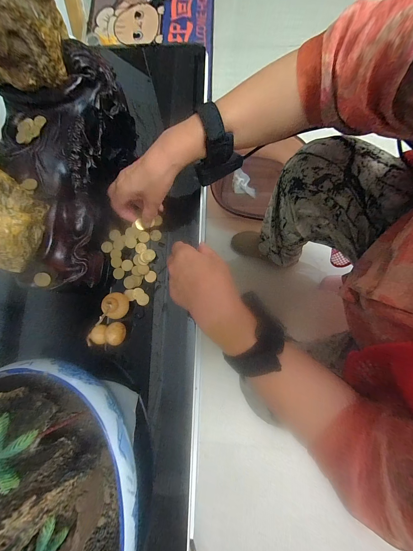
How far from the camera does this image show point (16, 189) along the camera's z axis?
0.254 metres

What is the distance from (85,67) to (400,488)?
0.613m

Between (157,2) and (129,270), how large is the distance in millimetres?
998

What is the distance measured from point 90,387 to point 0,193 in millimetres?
268

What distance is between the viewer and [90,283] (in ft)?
1.065

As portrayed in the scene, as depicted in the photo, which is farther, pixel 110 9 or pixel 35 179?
pixel 110 9

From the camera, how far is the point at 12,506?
0.173m

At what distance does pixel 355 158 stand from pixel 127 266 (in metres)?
0.385

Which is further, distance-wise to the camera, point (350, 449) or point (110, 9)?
point (110, 9)

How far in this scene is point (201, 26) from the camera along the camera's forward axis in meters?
0.696

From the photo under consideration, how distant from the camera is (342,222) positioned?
1.186ft

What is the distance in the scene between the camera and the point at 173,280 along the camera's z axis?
26.1 cm

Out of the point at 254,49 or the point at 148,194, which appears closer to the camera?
the point at 148,194

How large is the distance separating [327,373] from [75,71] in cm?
54.8

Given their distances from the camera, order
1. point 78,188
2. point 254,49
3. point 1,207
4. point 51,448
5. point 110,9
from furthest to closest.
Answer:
point 254,49
point 110,9
point 78,188
point 51,448
point 1,207

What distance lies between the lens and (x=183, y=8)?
0.717 m

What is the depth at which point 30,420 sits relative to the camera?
0.224 meters

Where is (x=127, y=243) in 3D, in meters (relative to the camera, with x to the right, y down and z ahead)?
(-0.141, -0.055, 0.355)

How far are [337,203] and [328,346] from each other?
23.0 centimetres

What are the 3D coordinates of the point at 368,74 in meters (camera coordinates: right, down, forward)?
(0.140, -0.175, 0.191)

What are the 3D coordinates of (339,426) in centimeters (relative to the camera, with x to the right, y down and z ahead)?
(12.8, 14.6, 20.3)

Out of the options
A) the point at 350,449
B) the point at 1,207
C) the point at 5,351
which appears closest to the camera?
the point at 350,449

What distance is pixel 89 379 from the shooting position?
28.4 cm
